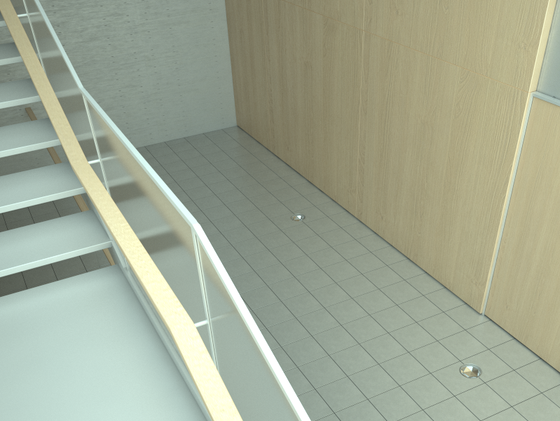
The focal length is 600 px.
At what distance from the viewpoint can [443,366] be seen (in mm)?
5036

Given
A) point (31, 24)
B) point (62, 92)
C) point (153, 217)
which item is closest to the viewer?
point (153, 217)

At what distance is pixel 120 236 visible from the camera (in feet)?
8.05

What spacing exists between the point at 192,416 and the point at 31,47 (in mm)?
2416

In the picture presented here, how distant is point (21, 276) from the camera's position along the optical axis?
262 inches

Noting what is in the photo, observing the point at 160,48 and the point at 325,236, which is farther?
the point at 160,48

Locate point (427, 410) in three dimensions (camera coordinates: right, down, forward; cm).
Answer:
(119, 158, 457)

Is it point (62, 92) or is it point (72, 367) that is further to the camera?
point (62, 92)

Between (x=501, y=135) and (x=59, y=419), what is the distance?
4.01m

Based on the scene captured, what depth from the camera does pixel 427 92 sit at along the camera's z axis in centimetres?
580

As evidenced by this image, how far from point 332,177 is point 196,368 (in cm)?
613

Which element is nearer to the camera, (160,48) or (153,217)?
(153,217)

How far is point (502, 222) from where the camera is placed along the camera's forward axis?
5.21 metres

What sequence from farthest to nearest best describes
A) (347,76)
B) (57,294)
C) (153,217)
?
(347,76) → (57,294) → (153,217)

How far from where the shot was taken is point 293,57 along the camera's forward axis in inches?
317

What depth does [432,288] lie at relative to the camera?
240 inches

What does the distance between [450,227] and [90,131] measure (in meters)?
3.69

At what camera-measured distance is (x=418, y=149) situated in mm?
6075

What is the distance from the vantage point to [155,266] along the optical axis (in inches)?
88.1

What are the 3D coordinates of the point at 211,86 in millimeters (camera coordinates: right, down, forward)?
(-1050, -1813, 9970)

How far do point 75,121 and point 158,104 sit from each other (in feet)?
20.0

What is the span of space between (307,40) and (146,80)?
292 cm

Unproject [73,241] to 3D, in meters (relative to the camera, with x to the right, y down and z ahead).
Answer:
(-1.27, 0.20, 3.76)
